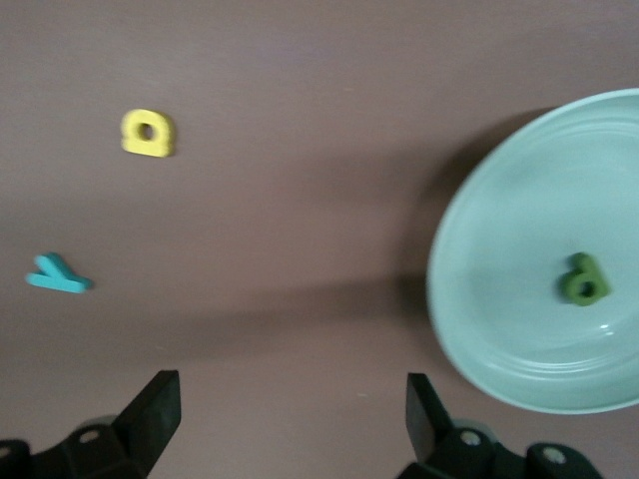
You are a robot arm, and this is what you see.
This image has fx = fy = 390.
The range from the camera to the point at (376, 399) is 0.280 meters.
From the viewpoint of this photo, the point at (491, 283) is 0.245 meters away.
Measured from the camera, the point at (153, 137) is 0.225 meters away.
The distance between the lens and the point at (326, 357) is 0.270 meters.
